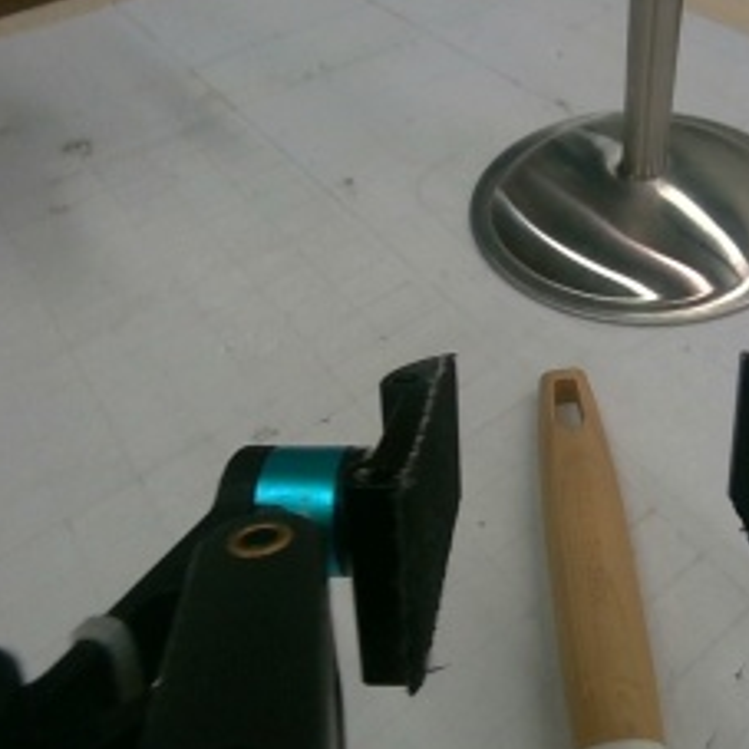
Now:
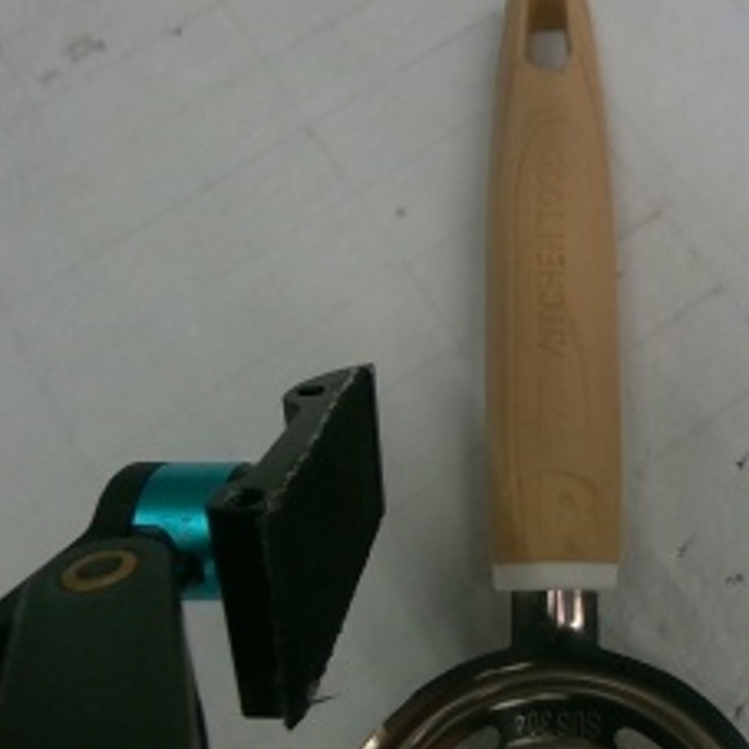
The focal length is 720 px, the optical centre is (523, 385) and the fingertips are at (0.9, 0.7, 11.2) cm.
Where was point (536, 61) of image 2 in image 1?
[563, 422]
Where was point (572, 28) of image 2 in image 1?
[582, 399]
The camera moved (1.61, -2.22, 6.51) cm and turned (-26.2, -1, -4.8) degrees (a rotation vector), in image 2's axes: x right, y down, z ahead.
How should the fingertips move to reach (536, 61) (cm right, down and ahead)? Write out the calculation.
Match in image 1: (563, 422)
Lens distortion: small
Corrected for the turn = (563, 422) rotated by (26.2, 1, 4.8) degrees = (591, 80)
Disparity in x = 591 - 536 = 55 px
Pixels from centre = 591 - 523 = 68 px
Depth = (focal length · move right - pixels from centre · move ahead) / disparity = (720 · 1.61 - 68 · 6.51) / 55 = (1159.2 - 442.68) / 55 = 716.52 / 55 = 13.0 cm
Right of the camera = (x - centre x) · depth / focal length = (536 - 523) · 13.0 / 720 = 0.2 cm
Down from the camera = (y - centre y) · depth / focal length = (61 - 385) · 13.0 / 720 = -5.8 cm
Offset = (right, down, depth) - fingertips = (0.2, -5.8, 13.0) - (0.9, 0.7, 11.2) = (-0.7, -6.5, 1.8) cm
Between the fingers? no
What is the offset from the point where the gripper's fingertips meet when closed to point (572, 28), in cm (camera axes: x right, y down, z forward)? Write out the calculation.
Match in image 1: (582, 399)
Lens distortion: small
Corrected for the turn = (582, 399) rotated by (26.2, 1, 4.8) degrees = (615, 54)
Disparity in x = 615 - 572 = 43 px
Pixels from centre = 615 - 523 = 92 px
Depth = (focal length · move right - pixels from centre · move ahead) / disparity = (720 · 1.61 - 92 · 6.51) / 43 = (1159.2 - 598.92) / 43 = 560.28 / 43 = 13.0 cm
Right of the camera = (x - centre x) · depth / focal length = (572 - 523) · 13.0 / 720 = 0.9 cm
Down from the camera = (y - centre y) · depth / focal length = (28 - 385) · 13.0 / 720 = -6.4 cm
Offset = (right, down, depth) - fingertips = (0.9, -6.4, 13.0) - (0.9, 0.7, 11.2) = (0.0, -7.1, 1.8) cm
Between the fingers? no
